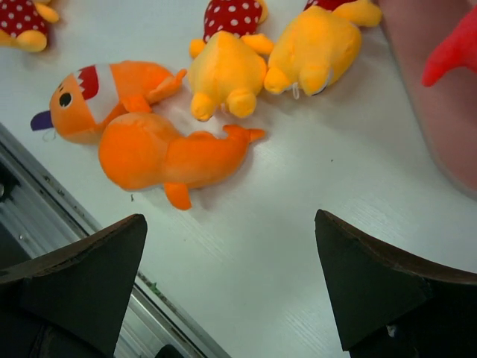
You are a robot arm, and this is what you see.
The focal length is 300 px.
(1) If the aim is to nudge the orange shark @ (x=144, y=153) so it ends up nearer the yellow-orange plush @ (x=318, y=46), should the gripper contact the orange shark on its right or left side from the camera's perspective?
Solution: left
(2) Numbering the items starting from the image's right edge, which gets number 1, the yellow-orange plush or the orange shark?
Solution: the yellow-orange plush
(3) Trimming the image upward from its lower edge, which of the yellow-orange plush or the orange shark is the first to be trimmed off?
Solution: the orange shark
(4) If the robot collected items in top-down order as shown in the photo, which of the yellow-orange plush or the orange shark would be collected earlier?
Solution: the yellow-orange plush
